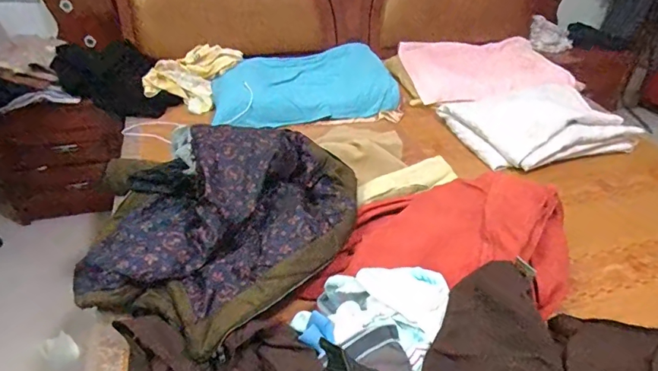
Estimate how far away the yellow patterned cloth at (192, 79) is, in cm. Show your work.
Edge pixels: (143, 93), (243, 54)
Physical size ≈ 39.6 cm
Size in pixels = √((243 - 143)² + (93 - 54)²) = 107 px
Focal length ≈ 440 px
Distance = focal length × physical size / size in pixels = 440 × 39.6 / 107 = 162.8 cm
